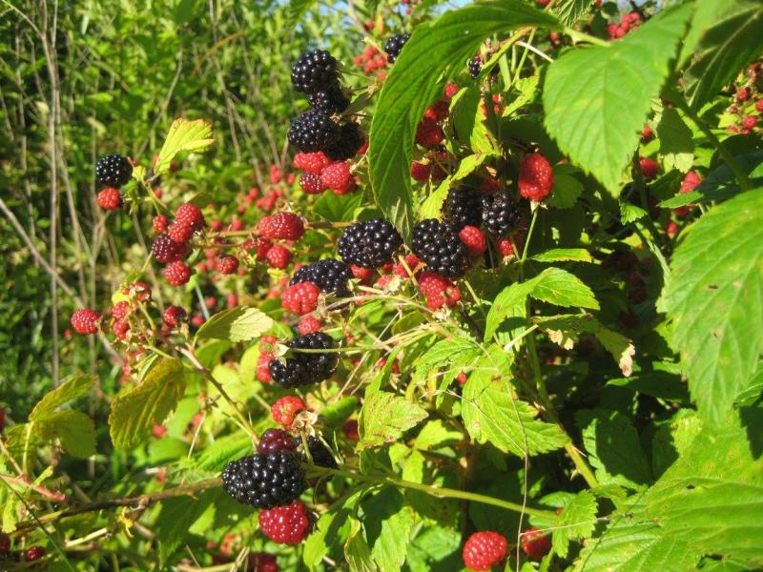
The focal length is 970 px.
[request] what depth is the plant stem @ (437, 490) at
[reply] approx. 28.9cm
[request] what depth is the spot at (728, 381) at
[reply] approx. 20.5cm
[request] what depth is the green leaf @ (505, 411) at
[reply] approx. 26.2cm
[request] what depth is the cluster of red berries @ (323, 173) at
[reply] approx. 30.0cm
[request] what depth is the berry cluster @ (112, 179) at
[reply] approx. 34.8cm
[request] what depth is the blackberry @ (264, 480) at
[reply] approx. 26.5cm
